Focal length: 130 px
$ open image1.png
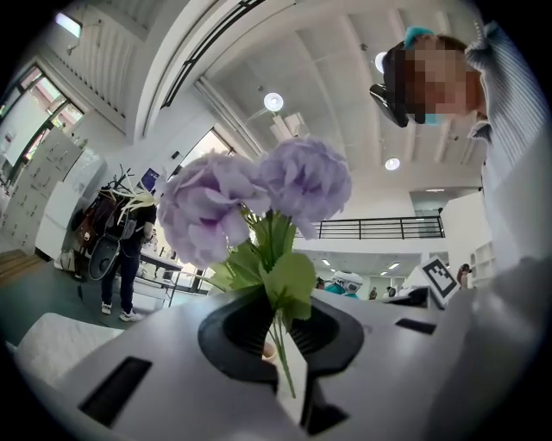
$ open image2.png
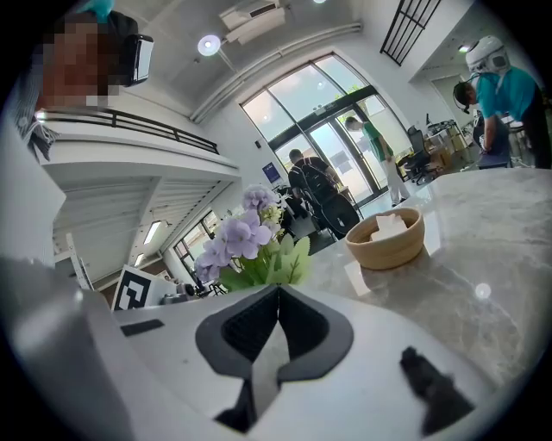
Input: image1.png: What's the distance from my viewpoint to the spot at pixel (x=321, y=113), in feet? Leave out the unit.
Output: 12.4
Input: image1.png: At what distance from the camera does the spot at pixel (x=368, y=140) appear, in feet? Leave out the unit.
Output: 13.6
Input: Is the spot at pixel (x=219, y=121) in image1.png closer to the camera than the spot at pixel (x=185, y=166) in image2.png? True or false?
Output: False
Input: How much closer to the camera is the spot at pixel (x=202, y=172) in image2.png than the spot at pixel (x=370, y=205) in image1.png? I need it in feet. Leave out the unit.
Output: 8.2
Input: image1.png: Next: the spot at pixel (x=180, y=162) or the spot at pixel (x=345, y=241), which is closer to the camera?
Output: spot at pixel (x=180, y=162)
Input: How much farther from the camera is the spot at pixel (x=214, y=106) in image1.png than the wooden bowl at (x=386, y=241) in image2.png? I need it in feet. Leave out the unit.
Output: 8.6
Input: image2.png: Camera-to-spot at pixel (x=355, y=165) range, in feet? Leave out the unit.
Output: 10.0
